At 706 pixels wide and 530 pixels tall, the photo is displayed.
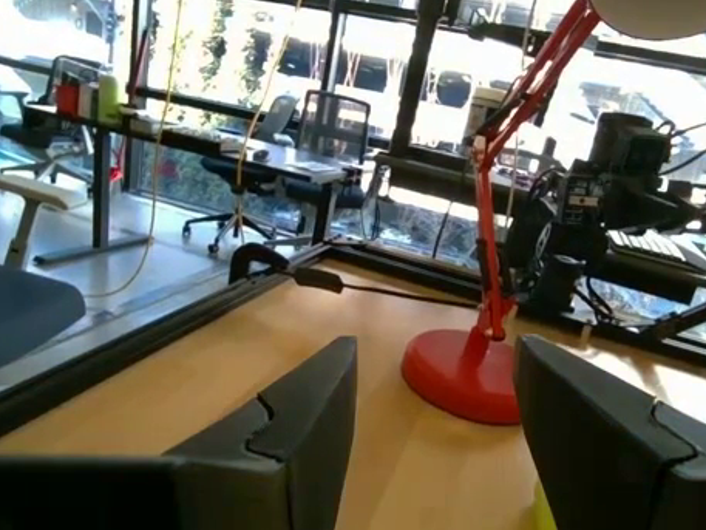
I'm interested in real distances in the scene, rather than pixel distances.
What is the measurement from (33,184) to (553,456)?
155.3 cm

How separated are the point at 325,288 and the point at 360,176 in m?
1.843

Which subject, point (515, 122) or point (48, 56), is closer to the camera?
point (515, 122)

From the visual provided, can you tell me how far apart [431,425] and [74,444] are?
0.892ft

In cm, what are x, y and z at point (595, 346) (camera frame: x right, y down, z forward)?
(33.4, 11.3, 67.0)

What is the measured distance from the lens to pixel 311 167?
213.1 centimetres

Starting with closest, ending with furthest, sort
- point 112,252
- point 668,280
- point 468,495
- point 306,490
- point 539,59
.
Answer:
1. point 306,490
2. point 468,495
3. point 539,59
4. point 668,280
5. point 112,252

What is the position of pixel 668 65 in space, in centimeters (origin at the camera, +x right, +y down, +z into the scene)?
(144.9, -91.7, 222.6)

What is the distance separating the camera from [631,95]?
230.3cm

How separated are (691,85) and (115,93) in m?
2.621

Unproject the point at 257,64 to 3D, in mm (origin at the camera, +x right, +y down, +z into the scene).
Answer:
(-558, -1176, 2961)

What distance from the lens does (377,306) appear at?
67.0 centimetres

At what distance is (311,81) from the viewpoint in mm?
2902

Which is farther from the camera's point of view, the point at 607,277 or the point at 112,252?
the point at 112,252

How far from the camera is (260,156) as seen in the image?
6.859 feet

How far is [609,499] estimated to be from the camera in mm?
61

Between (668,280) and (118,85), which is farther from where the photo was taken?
(118,85)

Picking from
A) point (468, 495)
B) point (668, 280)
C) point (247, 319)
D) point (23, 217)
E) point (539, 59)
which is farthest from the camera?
point (23, 217)

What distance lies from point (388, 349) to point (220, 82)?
2887 millimetres

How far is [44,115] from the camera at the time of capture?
10.000 ft

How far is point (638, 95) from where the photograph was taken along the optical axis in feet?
7.520

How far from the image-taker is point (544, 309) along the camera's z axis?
72.8cm

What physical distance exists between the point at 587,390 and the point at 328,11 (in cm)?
306.3
